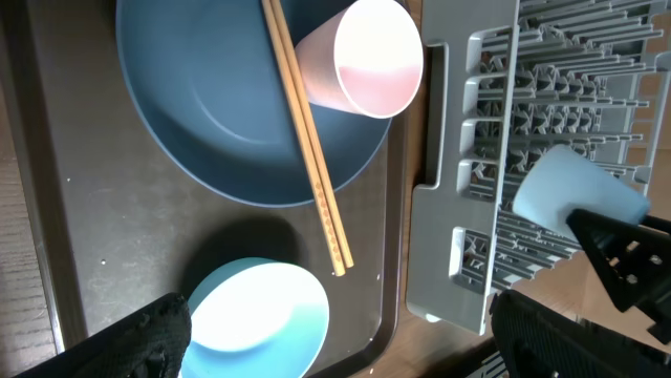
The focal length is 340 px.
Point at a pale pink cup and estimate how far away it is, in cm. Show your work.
Location: (360, 56)
Edges: (298, 59), (423, 59)
Span in the image = 423 - 298 = 125 px
Physical span ≈ 9.0 cm
Distance = focal length * physical span / span in the image = 340 * 9.0 / 125 = 24.5 cm
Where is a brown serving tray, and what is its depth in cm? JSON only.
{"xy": [136, 231], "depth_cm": 23.8}
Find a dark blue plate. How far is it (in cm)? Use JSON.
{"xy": [199, 66], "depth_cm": 24.0}
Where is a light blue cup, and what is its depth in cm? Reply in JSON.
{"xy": [257, 302], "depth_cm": 29.8}
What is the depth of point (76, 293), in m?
0.223
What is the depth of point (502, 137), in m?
0.307
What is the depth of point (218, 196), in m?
0.267
